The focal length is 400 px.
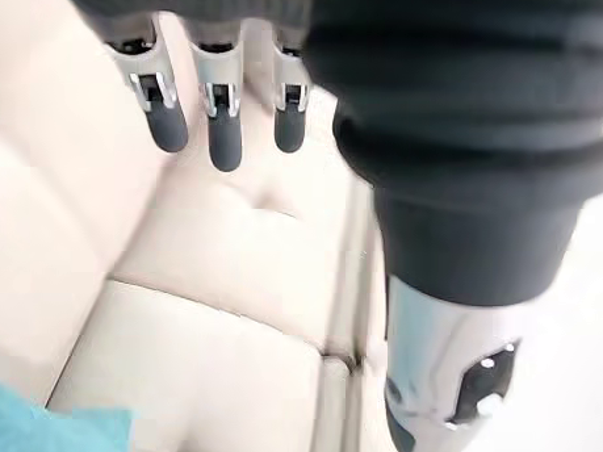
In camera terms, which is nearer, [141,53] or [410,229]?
[410,229]

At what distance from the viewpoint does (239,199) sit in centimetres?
72.5

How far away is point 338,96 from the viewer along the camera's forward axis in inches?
2.76

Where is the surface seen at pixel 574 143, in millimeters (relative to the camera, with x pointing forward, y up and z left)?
(63, 13, -42)

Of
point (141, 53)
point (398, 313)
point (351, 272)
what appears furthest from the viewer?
point (351, 272)

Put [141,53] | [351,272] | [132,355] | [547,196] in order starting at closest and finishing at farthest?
[547,196] → [141,53] → [132,355] → [351,272]

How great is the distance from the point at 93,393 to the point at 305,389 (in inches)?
11.78

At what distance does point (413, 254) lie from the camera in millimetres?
75

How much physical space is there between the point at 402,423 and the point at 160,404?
475mm

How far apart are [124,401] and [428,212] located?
534 mm

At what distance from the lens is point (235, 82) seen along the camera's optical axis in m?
0.153

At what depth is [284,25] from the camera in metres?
0.075

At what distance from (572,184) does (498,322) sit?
0.105 ft

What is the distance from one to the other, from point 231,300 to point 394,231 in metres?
0.570

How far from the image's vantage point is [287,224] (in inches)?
29.50

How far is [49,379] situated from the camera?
1.473 feet

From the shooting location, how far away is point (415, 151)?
0.067m

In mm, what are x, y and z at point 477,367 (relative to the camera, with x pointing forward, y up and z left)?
(92, -32, -40)

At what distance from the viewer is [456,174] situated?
6.4cm

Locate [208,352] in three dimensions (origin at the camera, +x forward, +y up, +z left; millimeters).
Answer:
(564, -181, 134)

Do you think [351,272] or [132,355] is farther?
[351,272]

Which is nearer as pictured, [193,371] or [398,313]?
[398,313]

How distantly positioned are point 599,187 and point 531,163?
0.052ft
